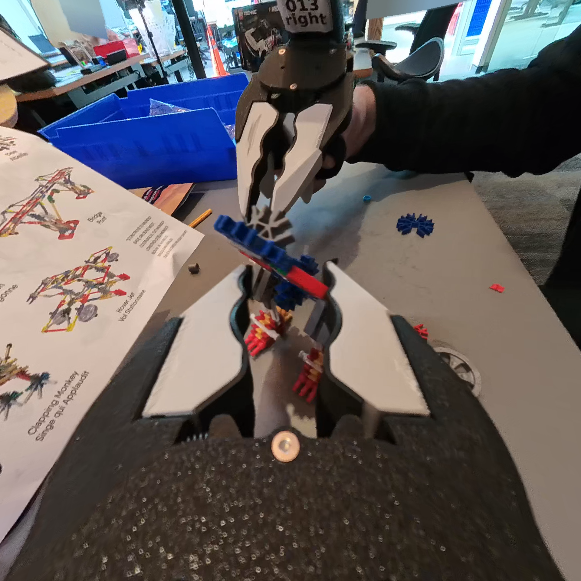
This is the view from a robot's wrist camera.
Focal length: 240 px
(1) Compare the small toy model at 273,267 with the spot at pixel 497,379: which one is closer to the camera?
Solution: The small toy model at 273,267.
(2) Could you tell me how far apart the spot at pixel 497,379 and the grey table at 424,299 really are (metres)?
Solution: 0.076 meters.
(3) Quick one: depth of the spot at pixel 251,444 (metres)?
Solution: 0.052 meters.
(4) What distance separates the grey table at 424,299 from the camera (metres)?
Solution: 0.216 meters.
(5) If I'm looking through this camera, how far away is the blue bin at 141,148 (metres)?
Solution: 0.371 meters.
